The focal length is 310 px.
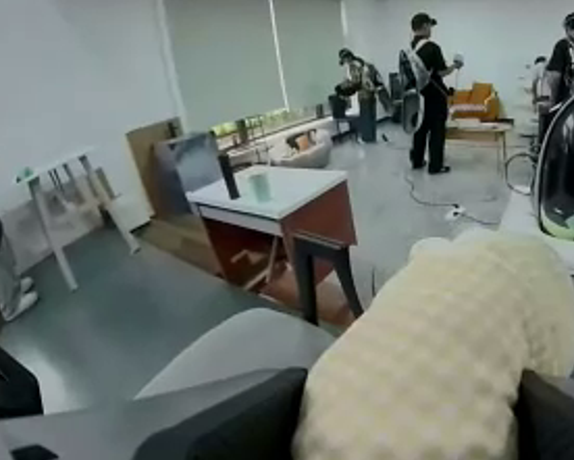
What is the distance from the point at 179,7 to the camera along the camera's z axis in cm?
326.6

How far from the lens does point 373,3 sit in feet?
16.310

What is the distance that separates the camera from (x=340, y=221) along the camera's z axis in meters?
1.319

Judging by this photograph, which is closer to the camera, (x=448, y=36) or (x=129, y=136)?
(x=129, y=136)

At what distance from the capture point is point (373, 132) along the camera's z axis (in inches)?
180.26

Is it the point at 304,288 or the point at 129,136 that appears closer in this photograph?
the point at 304,288

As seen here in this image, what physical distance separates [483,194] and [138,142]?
3.482 meters

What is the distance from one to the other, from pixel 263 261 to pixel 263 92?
333.5cm

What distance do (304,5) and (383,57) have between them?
1.835 meters

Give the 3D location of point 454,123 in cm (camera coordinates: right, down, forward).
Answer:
(181.6, -123.0, 307.2)

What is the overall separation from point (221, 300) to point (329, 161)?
120.36 inches

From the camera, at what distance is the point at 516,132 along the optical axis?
3.905m

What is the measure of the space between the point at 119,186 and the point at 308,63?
10.671 ft

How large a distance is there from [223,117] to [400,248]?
2980 millimetres

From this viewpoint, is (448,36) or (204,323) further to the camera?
(448,36)

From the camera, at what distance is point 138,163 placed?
339.7cm

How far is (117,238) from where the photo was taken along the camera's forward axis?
270.6 cm

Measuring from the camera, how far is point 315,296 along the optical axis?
0.595 meters

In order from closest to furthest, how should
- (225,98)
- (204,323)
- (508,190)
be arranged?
(204,323) < (508,190) < (225,98)

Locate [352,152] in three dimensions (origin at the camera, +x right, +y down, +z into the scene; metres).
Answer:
(0.900, -1.115, 4.421)

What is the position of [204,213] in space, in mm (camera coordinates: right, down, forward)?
(-362, -71, 1457)

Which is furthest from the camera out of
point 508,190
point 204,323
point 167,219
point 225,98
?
point 225,98

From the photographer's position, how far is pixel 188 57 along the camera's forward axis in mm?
3520
